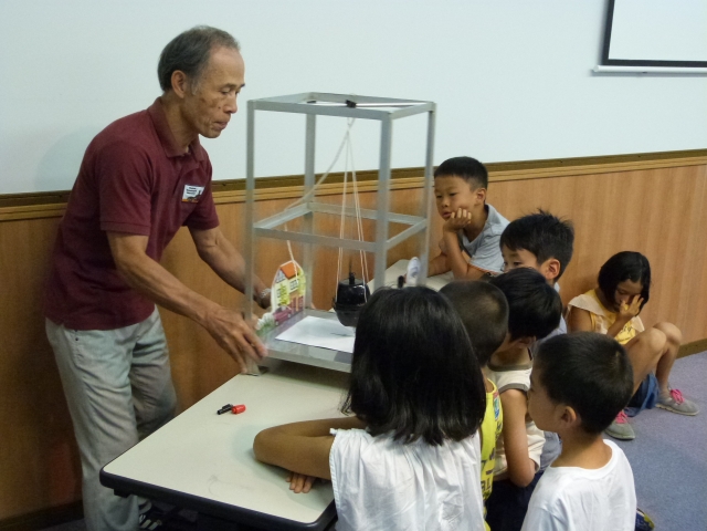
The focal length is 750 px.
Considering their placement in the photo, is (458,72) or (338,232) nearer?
(338,232)

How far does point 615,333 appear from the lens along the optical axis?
298 centimetres

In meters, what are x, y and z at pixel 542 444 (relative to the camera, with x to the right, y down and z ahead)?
(0.44, 0.41, 1.73)

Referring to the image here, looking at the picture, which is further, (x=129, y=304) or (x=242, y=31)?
(x=242, y=31)

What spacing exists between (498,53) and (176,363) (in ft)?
5.50

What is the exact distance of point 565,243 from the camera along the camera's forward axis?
7.45ft

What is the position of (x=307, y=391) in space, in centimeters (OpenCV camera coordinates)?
(-11, 29, 175)

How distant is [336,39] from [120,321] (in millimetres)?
1213

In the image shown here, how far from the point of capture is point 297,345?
1.81m

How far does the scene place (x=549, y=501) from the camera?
50.9 inches

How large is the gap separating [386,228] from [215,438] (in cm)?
58

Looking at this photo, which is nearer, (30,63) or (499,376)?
(499,376)

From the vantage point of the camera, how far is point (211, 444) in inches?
58.6

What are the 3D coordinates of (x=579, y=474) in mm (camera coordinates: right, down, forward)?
(396, 365, 1313)

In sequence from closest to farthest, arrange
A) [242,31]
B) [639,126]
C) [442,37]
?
1. [242,31]
2. [442,37]
3. [639,126]

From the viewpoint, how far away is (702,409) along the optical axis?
3.21 meters

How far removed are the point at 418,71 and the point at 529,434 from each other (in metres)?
1.52

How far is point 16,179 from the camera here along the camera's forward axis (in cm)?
204

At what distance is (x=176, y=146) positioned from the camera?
1.84 meters

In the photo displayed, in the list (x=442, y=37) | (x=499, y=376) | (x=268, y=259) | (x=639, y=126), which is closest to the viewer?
(x=499, y=376)

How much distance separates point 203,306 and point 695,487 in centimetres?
192

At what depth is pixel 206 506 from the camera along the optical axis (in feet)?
4.26

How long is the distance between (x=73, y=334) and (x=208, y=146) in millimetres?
765
